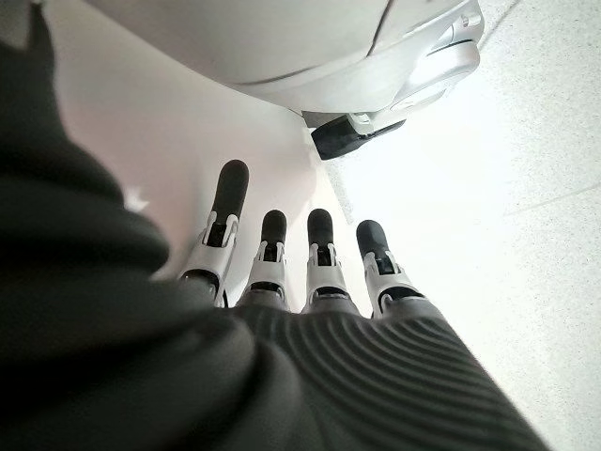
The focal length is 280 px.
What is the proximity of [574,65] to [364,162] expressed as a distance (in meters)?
0.341

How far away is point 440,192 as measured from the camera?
20.58 inches

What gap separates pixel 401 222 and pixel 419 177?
0.091 meters

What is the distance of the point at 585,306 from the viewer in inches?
19.05

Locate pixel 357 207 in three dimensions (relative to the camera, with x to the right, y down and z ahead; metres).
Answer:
(0.164, -0.040, 0.568)

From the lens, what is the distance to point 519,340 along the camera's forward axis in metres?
0.523

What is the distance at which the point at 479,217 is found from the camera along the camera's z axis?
0.511m

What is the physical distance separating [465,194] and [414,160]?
109 millimetres

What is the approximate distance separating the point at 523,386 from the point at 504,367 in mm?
51

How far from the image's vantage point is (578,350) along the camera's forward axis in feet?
1.630

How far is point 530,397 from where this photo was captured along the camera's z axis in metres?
0.531

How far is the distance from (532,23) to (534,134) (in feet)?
0.559

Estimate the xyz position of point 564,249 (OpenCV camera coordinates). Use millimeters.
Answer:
(499, 39, 479)

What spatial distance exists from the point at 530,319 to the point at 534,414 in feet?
0.660

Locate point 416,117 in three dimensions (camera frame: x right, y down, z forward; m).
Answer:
(0.252, -0.196, 0.507)

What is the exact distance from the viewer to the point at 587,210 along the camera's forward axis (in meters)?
0.456

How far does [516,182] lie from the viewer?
481 mm

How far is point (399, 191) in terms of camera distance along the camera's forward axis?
545 mm
